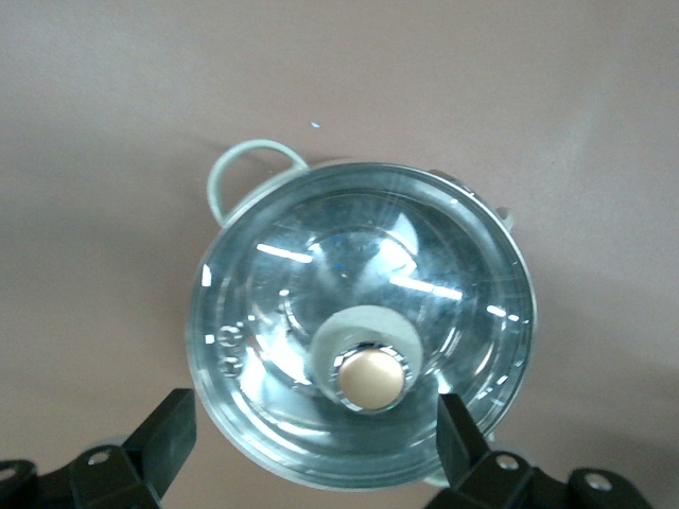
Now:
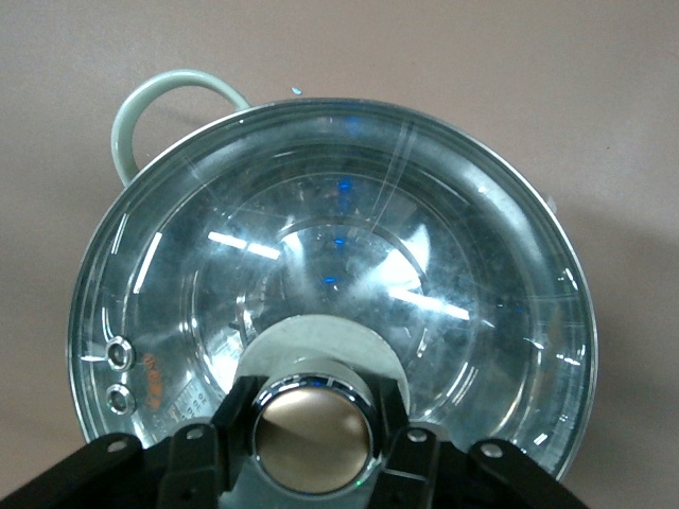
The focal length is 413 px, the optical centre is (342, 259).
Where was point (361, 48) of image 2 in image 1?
[365, 89]
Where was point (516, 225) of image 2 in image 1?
[486, 241]
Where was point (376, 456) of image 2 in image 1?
[406, 386]
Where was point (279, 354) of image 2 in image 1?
[345, 331]
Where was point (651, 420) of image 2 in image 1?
[586, 361]
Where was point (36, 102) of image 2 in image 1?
[103, 139]
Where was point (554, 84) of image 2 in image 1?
[513, 114]
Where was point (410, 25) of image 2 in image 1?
[402, 71]
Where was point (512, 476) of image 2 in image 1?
on the gripper
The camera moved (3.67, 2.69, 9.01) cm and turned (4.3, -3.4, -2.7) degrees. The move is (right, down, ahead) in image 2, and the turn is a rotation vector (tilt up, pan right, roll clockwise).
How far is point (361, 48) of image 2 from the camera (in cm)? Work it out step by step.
Same point in image 1: (365, 89)
Lens distortion: small
Corrected for the turn = (365, 89) rotated by (-4.3, 3.4, 2.7) degrees = (396, 125)
Disparity in y = 125 - 48 = 77 px
Pixels from centre = 125 - 259 = -134 px
Depth = (focal length * move down - pixels from centre * move ahead) / disparity = (413 * 2.69 - (-134) * 9.01) / 77 = (1110.97 - (-1207.34)) / 77 = 2318.31 / 77 = 30.1 cm
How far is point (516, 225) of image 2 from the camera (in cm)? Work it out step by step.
Same point in image 1: (486, 241)
Lens distortion: small
Corrected for the turn = (486, 241) rotated by (-4.3, 3.4, 2.7) degrees = (514, 280)
Disparity in y = 280 - 225 = 55 px
Pixels from centre = 280 - 259 = 21 px
Depth = (focal length * move down - pixels from centre * move ahead) / disparity = (413 * 2.69 - 21 * 9.01) / 55 = (1110.97 - 189.21) / 55 = 921.76 / 55 = 16.8 cm
